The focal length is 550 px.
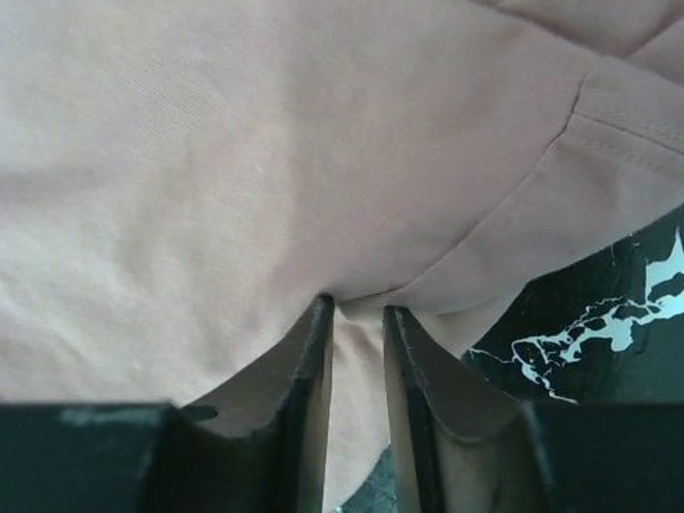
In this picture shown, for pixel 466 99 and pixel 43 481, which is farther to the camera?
pixel 466 99

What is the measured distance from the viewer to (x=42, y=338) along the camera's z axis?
186mm

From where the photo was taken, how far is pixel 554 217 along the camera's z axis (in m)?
0.141

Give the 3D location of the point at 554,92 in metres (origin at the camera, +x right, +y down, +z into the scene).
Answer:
(0.053, -0.041, 0.133)

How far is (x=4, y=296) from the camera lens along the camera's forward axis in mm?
183

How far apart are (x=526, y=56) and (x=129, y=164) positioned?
0.115 metres

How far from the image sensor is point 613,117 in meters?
0.130

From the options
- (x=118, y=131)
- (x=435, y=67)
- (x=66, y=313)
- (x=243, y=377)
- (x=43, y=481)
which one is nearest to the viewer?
(x=43, y=481)

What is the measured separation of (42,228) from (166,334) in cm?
5.0

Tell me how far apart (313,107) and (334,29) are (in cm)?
2.1

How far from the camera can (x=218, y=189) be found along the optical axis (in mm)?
162

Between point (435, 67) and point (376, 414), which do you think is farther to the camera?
point (376, 414)

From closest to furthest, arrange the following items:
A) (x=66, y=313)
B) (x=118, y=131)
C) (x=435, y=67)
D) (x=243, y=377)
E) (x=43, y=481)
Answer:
(x=43, y=481) < (x=243, y=377) < (x=435, y=67) < (x=118, y=131) < (x=66, y=313)

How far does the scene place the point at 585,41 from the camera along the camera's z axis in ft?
0.428

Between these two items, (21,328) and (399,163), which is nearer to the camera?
(399,163)

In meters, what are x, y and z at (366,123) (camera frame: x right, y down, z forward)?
(0.007, -0.036, 0.147)

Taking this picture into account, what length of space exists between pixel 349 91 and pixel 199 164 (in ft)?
0.163

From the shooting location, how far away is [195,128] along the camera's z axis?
157 millimetres

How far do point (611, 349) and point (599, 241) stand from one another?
0.039 meters

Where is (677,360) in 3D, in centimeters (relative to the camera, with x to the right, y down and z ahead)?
(10.0, 3.1, 15.8)

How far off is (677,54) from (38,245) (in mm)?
189

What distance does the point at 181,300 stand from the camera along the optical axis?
174 mm

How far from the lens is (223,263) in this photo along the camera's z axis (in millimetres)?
169
